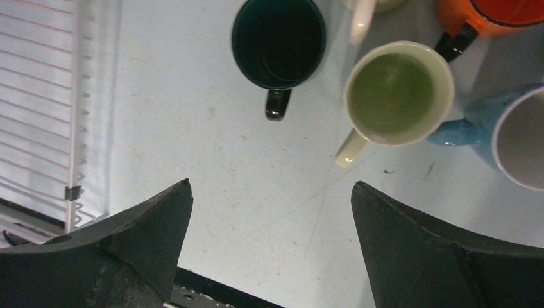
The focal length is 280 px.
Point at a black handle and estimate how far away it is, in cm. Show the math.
Position in the image: (278, 96)
Edge pixels: (274, 121), (279, 90)
Apparent span = √((279 - 274)² + (121 - 90)²) = 31 px
Actual span ≈ 3.2 cm
Distance = focal length × actual span / apparent span = 280 × 3.2 / 31 = 28.9 cm
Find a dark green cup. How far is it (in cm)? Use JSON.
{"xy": [278, 28], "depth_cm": 31.9}
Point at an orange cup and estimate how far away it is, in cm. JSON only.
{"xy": [473, 18], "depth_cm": 21.8}
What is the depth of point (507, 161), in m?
0.220
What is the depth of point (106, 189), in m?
0.450
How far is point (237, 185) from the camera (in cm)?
39.0
